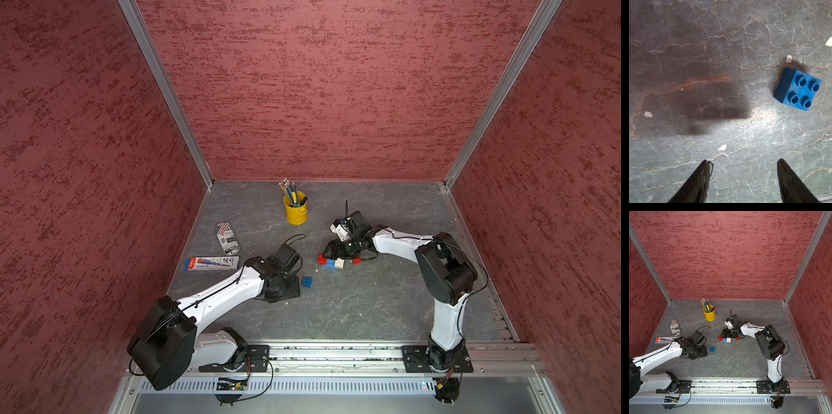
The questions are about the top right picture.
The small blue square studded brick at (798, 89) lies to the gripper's right.
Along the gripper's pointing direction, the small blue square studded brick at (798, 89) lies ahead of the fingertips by 3.8 cm.
